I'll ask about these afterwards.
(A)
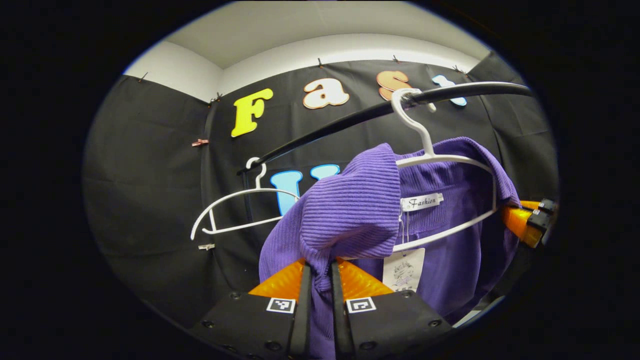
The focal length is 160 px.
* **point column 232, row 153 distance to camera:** 81.5 centimeters
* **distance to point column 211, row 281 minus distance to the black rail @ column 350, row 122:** 47.6 centimeters
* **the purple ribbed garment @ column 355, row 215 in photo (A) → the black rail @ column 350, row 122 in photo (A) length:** 14.8 centimeters
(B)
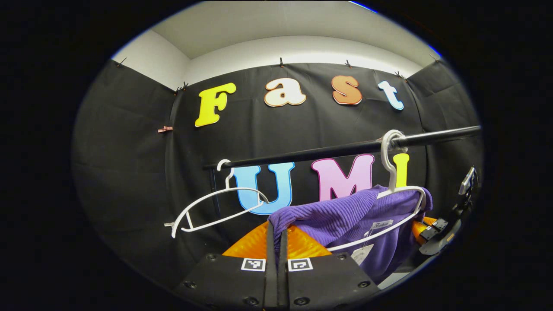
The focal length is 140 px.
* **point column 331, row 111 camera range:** 69.0 centimeters
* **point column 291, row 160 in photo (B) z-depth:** 23.5 centimeters
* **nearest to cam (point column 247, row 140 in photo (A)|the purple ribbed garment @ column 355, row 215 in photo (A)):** The purple ribbed garment @ column 355, row 215 in photo (A)
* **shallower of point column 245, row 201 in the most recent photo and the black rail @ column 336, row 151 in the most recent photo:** The black rail @ column 336, row 151 in the most recent photo
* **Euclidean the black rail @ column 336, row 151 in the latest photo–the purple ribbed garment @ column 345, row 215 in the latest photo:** 10.3 centimeters
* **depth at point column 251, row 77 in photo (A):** 88.3 centimeters
